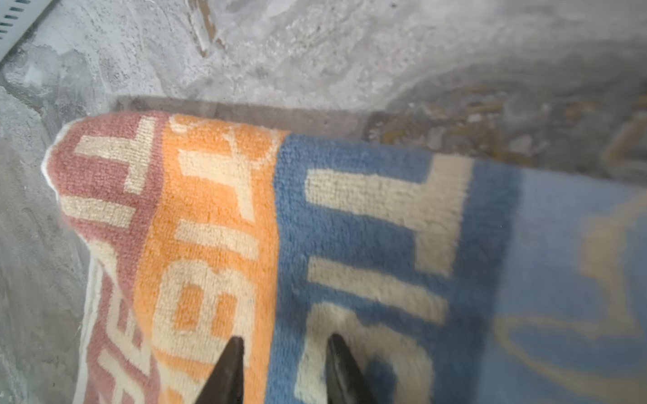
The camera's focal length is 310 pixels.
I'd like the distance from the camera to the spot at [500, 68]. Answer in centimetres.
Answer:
Estimated at 8.3 centimetres.
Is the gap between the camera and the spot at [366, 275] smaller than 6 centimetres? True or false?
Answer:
False.
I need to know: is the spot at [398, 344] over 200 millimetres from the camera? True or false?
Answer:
False.
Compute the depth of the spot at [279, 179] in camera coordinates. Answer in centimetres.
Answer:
That's 9.6 centimetres.
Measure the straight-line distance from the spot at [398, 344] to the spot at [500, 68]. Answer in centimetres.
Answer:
Straight line: 7.5 centimetres.
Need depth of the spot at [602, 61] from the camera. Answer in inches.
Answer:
About 3.0 inches.
